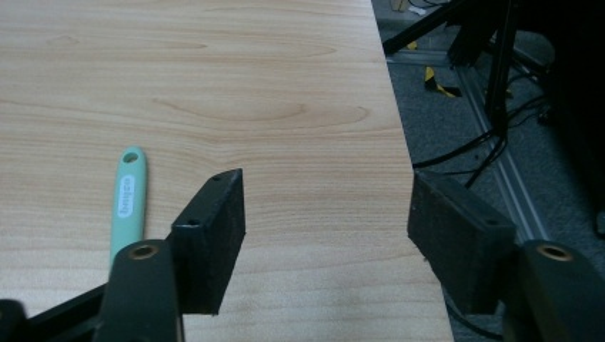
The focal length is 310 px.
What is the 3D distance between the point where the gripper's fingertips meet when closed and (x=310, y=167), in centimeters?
6.9

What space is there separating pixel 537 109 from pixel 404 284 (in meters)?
1.30

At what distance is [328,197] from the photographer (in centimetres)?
17.2

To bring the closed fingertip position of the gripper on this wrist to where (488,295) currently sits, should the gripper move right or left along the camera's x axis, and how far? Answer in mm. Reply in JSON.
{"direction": "right", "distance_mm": 34}

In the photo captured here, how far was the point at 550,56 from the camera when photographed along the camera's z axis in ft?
3.82

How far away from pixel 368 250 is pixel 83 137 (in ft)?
0.57

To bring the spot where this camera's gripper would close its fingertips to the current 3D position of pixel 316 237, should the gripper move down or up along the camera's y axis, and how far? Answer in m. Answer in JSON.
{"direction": "down", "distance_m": 0.028}

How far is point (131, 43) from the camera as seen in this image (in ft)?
0.76

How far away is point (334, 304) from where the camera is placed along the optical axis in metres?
0.14

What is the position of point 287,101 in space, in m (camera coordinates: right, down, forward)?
(-0.010, -0.046, 0.208)

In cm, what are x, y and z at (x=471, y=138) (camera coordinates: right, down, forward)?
(55.9, -10.5, 101.8)

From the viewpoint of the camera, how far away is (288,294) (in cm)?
14.3

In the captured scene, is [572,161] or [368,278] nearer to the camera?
[368,278]

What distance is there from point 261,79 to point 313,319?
0.16 meters

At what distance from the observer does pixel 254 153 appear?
0.18 meters

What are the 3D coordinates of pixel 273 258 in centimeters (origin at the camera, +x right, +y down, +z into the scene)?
(-1.4, 4.3, 15.1)

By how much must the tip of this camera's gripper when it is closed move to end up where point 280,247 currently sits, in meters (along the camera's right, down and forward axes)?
(-0.020, 0.032, 0.042)

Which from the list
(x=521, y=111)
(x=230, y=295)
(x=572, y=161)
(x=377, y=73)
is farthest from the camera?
(x=521, y=111)

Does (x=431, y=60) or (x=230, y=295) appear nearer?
(x=230, y=295)

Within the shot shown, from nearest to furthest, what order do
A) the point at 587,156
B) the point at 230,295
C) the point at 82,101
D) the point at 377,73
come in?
1. the point at 230,295
2. the point at 82,101
3. the point at 377,73
4. the point at 587,156

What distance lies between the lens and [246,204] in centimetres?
16.6

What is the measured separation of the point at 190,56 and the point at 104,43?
0.07 meters

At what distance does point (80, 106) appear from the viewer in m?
0.19

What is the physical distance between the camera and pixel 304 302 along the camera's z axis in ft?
0.46

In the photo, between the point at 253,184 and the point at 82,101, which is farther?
the point at 82,101

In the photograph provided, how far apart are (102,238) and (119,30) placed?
6.78 inches

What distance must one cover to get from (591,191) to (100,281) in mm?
1225
